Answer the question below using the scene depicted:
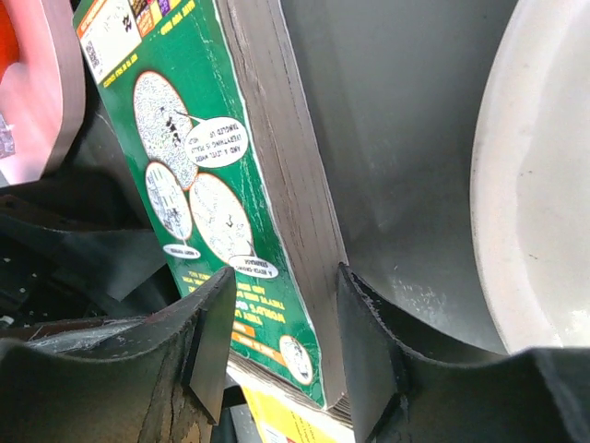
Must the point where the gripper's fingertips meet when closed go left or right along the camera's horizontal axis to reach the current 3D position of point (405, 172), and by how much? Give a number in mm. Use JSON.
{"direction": "right", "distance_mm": 41}

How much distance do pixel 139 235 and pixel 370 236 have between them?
0.534 ft

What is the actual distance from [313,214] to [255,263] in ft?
0.116

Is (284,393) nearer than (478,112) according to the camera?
No

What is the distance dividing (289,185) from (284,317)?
0.195 ft

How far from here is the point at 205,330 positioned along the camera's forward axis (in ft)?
0.305

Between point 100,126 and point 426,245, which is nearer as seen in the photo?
point 426,245

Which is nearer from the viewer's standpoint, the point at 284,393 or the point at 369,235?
the point at 369,235

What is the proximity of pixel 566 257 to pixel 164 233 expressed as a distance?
0.632 feet

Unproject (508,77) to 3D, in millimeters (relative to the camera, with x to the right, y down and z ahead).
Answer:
(50, -35, 84)

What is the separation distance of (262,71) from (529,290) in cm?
10.4

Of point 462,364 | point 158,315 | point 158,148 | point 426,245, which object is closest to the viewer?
point 462,364

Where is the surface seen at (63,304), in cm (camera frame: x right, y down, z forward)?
(-15.9, 5.5, 24.6)

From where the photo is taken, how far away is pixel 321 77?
0.129m

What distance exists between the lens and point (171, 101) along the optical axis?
15.1 centimetres

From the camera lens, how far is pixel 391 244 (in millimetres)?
137

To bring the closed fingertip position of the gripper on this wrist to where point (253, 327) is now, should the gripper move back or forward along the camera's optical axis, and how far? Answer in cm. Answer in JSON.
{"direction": "forward", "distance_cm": 3.2}

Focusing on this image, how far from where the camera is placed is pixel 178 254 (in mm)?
213

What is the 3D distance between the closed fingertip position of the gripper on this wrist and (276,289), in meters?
0.008

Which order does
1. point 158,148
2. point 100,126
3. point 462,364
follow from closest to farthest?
point 462,364 → point 158,148 → point 100,126

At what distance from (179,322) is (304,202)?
2.62 inches

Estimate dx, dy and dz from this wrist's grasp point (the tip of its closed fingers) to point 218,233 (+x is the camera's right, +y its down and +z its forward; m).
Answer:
(-0.032, -0.016, 0.019)

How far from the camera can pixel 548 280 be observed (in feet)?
0.316

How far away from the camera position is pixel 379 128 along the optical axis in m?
0.122

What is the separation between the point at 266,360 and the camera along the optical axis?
0.185 metres

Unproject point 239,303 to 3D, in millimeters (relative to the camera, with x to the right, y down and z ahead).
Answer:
(-28, 39, 181)

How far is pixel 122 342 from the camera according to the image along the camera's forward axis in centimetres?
7.4
